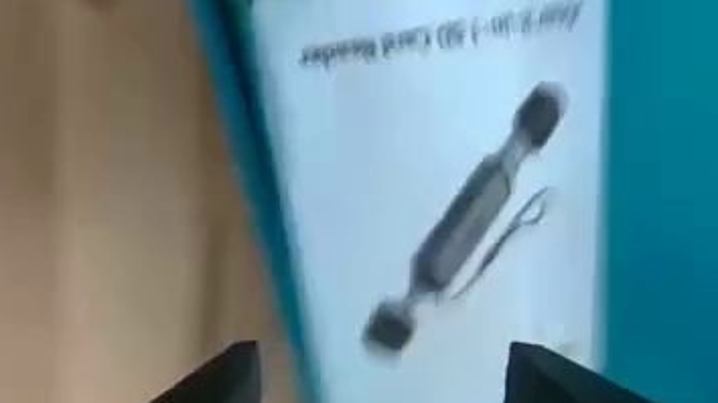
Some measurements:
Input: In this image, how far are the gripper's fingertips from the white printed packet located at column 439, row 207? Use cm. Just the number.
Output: 7.2
